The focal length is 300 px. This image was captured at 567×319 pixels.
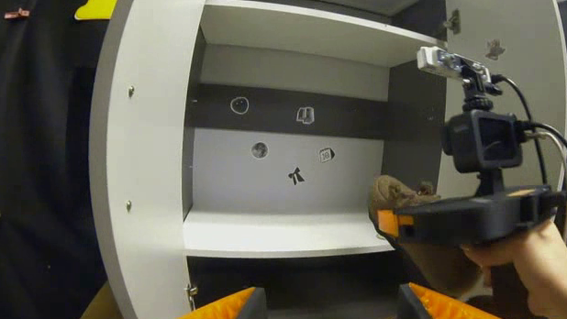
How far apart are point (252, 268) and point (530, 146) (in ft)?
2.271

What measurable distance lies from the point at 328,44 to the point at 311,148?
0.966 ft

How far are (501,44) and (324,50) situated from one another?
1.372 ft

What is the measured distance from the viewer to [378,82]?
2.440 ft

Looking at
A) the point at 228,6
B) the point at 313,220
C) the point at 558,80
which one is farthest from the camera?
the point at 313,220

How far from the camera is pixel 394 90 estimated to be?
71.2cm

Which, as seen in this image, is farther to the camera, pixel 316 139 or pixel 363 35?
pixel 316 139

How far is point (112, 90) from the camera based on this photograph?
172mm

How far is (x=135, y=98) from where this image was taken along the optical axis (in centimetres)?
22.1

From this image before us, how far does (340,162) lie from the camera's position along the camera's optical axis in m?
0.757

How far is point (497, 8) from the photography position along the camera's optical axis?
1.118 ft

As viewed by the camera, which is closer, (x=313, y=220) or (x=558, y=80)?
(x=558, y=80)

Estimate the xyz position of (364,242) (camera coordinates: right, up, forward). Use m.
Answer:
(0.150, -0.180, 0.520)

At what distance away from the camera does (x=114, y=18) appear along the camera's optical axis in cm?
16.1

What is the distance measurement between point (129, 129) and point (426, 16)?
2.207 feet

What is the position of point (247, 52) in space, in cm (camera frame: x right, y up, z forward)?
(-9.8, 30.0, 68.7)

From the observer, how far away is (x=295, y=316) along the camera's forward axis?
1.688 feet

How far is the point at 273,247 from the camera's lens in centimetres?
48.9

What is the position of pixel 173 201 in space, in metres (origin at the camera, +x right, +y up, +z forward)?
(-0.157, -0.066, 0.393)

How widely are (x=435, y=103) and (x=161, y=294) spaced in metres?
0.616

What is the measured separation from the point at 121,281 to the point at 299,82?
0.641m

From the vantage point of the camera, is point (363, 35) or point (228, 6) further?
point (363, 35)

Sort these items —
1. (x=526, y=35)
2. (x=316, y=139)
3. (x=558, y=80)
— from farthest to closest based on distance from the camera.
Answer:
1. (x=316, y=139)
2. (x=526, y=35)
3. (x=558, y=80)
